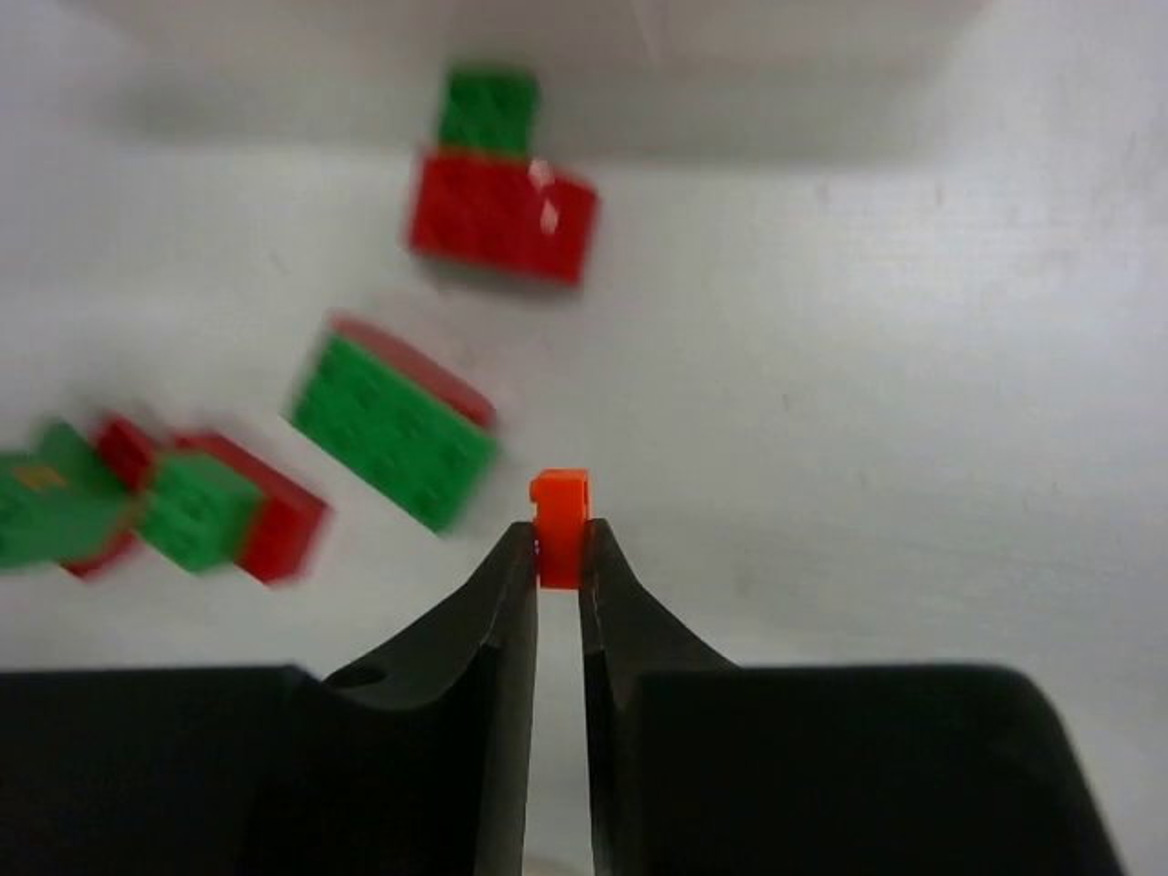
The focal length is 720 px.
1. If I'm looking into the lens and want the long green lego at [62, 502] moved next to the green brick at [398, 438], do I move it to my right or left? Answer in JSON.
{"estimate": "left"}
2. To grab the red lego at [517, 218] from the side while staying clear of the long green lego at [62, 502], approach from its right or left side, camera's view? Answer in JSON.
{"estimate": "right"}
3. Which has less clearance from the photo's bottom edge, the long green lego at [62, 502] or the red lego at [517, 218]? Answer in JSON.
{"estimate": "the long green lego"}
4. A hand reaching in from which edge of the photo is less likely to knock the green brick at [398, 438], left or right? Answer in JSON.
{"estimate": "right"}
